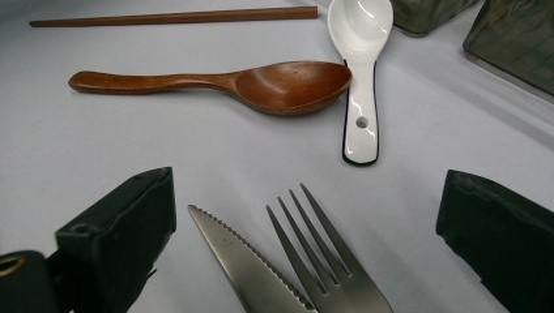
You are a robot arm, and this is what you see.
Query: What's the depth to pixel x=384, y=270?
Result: Around 4.3 inches.
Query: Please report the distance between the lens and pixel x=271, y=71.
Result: Estimated at 6.5 inches.
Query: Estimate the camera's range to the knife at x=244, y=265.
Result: About 4.5 inches from the camera.
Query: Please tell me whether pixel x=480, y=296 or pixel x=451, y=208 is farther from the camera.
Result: pixel x=480, y=296
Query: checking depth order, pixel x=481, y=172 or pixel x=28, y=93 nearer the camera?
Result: That's pixel x=481, y=172.
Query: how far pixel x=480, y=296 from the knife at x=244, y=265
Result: About 3.5 inches apart.
